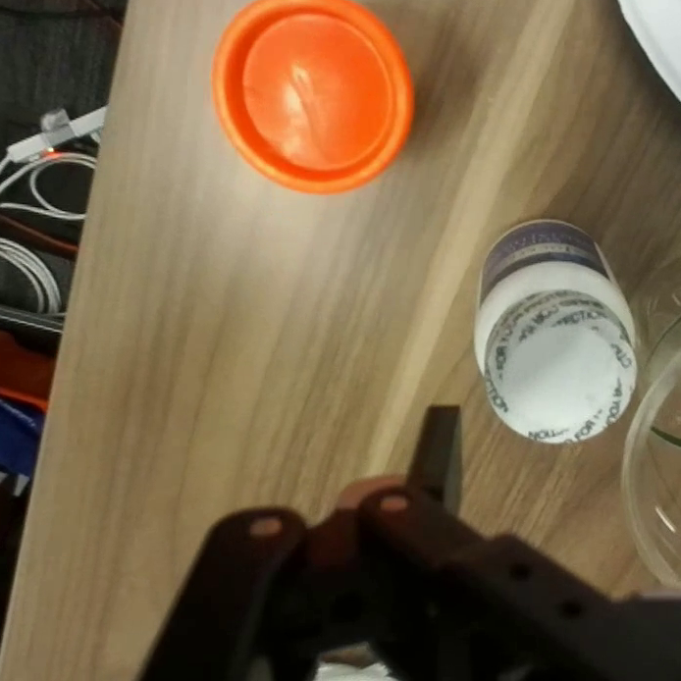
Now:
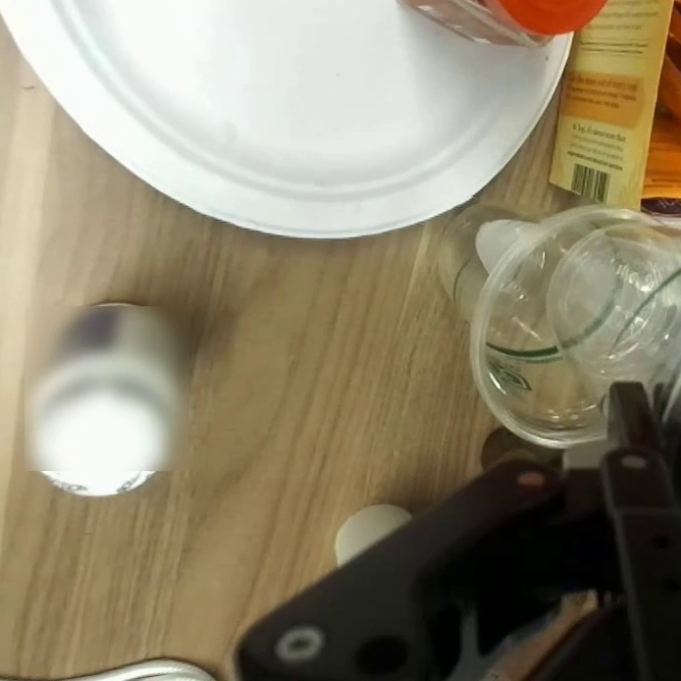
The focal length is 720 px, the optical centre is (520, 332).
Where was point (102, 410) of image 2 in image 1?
[595, 352]
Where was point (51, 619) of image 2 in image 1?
hidden
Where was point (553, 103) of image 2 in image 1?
out of view
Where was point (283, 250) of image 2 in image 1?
out of view
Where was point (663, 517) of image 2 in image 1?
on the gripper
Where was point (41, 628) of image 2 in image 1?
hidden
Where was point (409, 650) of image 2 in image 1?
on the gripper
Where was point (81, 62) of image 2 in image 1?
out of view
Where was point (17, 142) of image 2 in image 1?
[530, 26]
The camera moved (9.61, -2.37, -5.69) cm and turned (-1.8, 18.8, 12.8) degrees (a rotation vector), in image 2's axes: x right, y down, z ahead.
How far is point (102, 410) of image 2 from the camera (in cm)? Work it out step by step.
Same point in image 1: (595, 352)
Lens distortion: small
Corrected for the turn = (595, 352) rotated by (1.8, -18.8, -12.8) degrees = (358, 339)
Parallax in x = 358 − 102 = 256 px
Pixels from centre = 358 − 520 = -162 px
Depth = (focal length × move right − pixels from centre × move ahead) ÷ parallax = (720 × 9.61 − (-162) × (-5.69)) ÷ 256 = (6919.2 − 921.78) ÷ 256 = 5997.42 ÷ 256 = 23.4 cm
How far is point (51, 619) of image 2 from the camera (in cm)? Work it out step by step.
Same point in image 1: hidden, so can't triangulate
Estimated depth ≈ 34.2 cm
